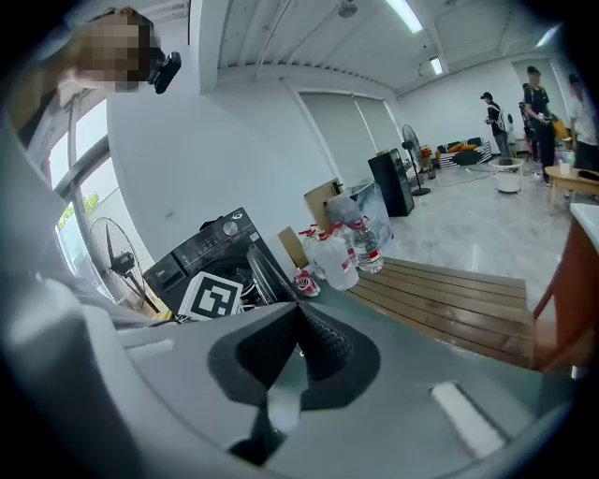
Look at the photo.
depth at the point at 394,297 = 0.82 m
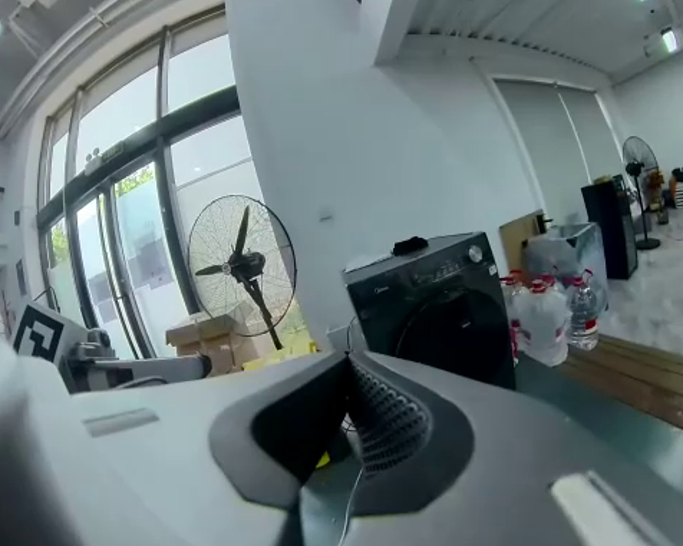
depth at the point at 358,175 = 1.45 m
